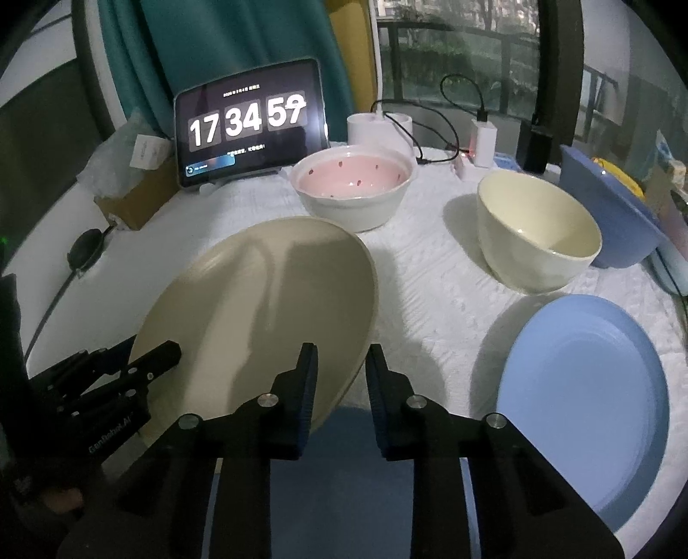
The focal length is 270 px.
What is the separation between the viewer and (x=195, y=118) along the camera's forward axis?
0.32 metres

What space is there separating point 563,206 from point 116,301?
496mm

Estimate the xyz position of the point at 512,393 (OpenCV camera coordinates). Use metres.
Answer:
(0.103, 0.068, 0.124)

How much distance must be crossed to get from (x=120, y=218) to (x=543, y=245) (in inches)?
22.79

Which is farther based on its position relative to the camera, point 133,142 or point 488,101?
point 488,101

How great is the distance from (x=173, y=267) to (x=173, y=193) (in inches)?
8.40

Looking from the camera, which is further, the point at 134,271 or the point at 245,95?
the point at 245,95

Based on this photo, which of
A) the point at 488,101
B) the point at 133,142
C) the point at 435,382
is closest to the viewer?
the point at 435,382

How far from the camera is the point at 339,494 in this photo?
0.11m

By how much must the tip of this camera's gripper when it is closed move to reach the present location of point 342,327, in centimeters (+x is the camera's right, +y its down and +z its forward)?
(0.0, -0.9, 2.6)

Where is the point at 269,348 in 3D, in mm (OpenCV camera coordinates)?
(-48, 46, 169)

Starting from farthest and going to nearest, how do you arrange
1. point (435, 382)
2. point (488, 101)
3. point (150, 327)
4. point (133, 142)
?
point (488, 101), point (133, 142), point (150, 327), point (435, 382)

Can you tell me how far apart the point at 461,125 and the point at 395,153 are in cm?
166.3

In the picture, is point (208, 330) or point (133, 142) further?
point (133, 142)

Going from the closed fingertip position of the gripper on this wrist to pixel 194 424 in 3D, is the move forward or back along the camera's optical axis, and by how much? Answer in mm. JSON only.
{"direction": "back", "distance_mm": 66}

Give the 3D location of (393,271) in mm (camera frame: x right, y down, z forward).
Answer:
(44, -7, 222)

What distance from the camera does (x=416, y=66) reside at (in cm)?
130.6

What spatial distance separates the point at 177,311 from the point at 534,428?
0.28 meters

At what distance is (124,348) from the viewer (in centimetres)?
15.5

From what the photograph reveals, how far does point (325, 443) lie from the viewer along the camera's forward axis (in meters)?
0.13

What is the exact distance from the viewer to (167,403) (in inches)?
5.67

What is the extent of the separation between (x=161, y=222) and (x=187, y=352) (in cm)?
26.4

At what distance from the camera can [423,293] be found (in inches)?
8.03

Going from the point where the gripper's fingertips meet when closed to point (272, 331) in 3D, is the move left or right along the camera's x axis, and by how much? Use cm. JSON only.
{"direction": "left", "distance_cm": 4.8}

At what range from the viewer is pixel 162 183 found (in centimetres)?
34.6

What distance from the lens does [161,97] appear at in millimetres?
355

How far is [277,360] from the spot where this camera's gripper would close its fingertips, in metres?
0.06
